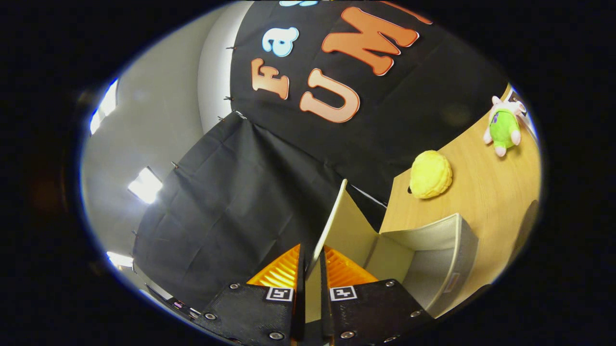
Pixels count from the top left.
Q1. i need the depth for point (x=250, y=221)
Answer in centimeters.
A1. 83.0 cm

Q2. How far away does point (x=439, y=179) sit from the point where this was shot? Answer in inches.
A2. 13.5 in

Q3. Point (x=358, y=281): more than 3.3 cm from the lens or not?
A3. yes

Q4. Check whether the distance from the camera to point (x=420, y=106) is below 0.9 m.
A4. yes

